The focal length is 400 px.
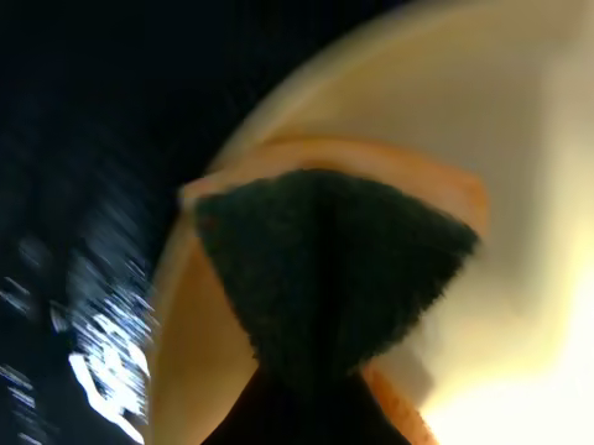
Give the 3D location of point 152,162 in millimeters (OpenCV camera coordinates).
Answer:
(-33, -14, 92)

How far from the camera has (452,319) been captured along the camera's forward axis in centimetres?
10.5

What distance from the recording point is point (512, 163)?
0.099 m

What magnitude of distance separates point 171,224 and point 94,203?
0.018 meters

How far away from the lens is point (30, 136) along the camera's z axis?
0.088 meters

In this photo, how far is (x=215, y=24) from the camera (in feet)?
0.295

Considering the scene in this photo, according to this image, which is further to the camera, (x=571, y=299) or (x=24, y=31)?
(x=571, y=299)

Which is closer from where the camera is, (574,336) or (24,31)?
(24,31)

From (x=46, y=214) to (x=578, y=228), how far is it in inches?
5.18

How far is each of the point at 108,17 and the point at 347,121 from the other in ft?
0.185

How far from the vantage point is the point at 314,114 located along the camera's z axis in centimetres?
9.1

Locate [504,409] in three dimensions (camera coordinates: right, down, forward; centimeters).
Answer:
(5.8, 5.3, 11.0)

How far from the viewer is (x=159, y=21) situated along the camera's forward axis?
0.291 ft

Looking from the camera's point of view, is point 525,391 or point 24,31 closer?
point 24,31

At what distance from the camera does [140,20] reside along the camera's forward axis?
3.46 inches

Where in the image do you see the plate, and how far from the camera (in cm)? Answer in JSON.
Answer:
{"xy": [562, 161], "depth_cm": 9.9}

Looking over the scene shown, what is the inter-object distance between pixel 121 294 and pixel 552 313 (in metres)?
0.112

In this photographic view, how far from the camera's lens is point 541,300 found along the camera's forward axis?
0.350 ft
